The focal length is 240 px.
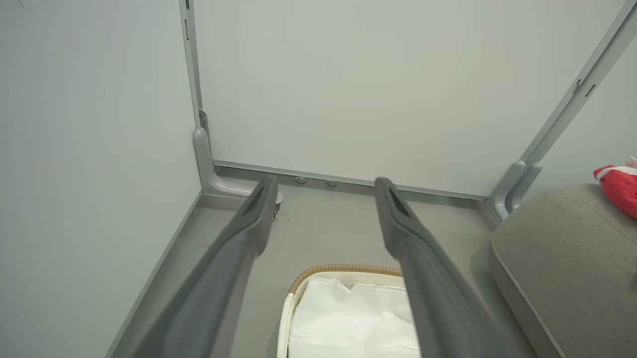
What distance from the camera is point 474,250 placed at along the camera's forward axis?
722 mm

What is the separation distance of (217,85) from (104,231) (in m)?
0.419

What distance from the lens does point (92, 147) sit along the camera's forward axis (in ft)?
0.888

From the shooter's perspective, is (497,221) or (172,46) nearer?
(172,46)

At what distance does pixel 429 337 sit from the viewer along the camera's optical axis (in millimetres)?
58

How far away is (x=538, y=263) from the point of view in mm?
471

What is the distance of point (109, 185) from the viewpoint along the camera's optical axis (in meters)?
0.306

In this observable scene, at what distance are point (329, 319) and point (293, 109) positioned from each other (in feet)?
1.606

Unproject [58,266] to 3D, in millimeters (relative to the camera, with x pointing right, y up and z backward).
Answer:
(-282, -104, -242)

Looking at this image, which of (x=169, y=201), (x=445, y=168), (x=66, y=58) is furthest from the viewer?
(x=445, y=168)

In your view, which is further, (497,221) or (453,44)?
(497,221)

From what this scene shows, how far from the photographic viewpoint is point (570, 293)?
406mm

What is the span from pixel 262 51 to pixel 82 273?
1.686ft

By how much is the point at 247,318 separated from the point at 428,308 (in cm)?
52.8

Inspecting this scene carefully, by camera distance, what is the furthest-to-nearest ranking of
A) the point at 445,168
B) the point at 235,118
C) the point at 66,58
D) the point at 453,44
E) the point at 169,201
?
the point at 445,168 > the point at 235,118 > the point at 453,44 > the point at 169,201 > the point at 66,58

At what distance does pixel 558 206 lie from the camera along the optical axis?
46.8 centimetres

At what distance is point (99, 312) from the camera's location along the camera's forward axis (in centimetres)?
31.3

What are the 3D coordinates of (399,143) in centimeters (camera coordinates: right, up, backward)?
(23.3, 8.1, -70.6)

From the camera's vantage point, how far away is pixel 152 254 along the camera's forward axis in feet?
1.420

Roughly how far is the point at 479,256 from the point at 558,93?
49.8 cm

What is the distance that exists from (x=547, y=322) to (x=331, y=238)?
0.480 m

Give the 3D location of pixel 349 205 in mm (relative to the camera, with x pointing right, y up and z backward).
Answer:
(97, -111, -796)

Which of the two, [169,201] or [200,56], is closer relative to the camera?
[169,201]
